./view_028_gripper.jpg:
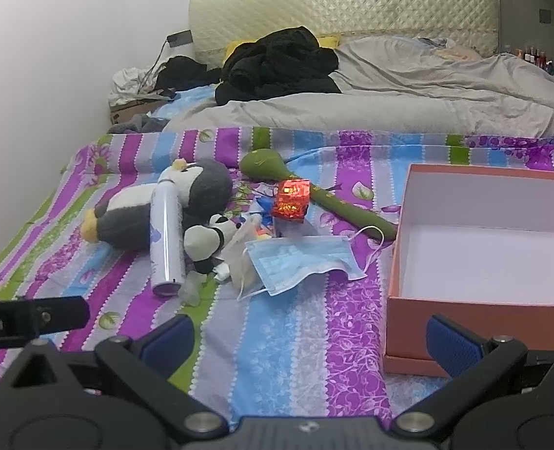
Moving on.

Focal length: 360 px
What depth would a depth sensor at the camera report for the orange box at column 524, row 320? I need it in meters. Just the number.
0.276

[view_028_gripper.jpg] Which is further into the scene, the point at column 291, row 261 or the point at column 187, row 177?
point at column 187, row 177

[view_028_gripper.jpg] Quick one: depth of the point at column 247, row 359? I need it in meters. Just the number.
0.435

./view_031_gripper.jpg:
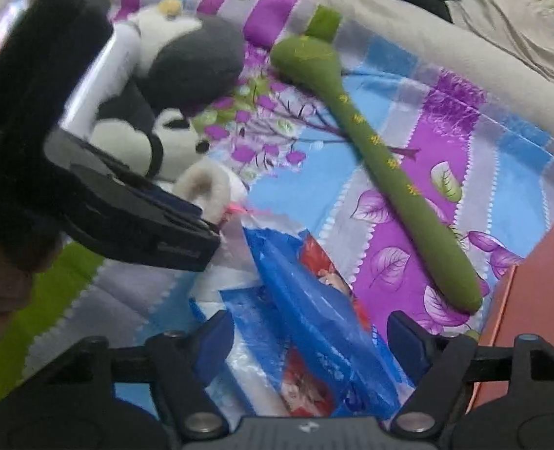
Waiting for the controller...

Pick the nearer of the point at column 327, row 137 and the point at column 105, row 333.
point at column 105, row 333

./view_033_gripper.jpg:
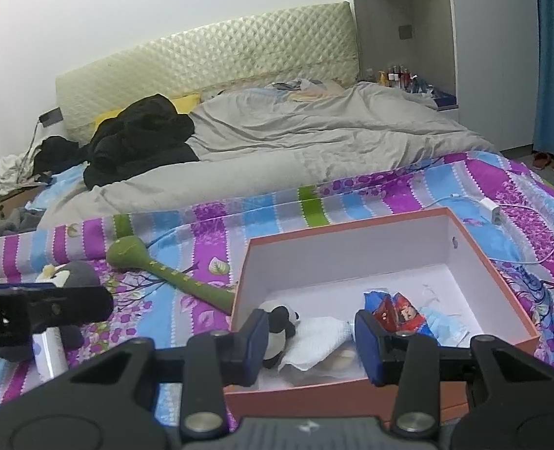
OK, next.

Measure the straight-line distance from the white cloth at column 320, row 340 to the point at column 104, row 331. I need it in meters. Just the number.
0.436

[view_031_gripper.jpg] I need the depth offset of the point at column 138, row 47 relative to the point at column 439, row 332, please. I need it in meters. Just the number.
0.069

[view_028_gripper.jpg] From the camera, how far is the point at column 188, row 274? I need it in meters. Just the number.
0.582

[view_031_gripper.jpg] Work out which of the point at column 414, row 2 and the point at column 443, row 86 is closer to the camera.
point at column 443, row 86

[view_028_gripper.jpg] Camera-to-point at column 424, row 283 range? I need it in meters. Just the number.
0.489

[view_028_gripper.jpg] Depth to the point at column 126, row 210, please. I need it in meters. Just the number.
0.642

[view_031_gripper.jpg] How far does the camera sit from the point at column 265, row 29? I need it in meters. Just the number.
0.530

